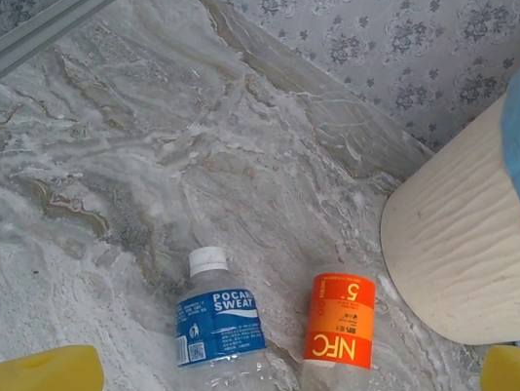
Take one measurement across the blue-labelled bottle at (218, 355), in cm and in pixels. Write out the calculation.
Physical size ≈ 6.5 cm
Endpoints: (177, 363), (265, 346)
Apparent size = √((265 - 177)² + (363 - 346)²) = 90 px
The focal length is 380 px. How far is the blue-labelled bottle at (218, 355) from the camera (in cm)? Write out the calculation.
Distance from the camera = focal length × physical size / apparent size = 380 × 6.5 / 90 = 27.4 cm
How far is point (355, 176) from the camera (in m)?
0.48
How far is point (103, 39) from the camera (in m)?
0.41
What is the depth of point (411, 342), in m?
0.41
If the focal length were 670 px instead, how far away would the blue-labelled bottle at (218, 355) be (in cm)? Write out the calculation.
Distance from the camera = focal length × physical size / apparent size = 670 × 6.5 / 90 = 48.4 cm
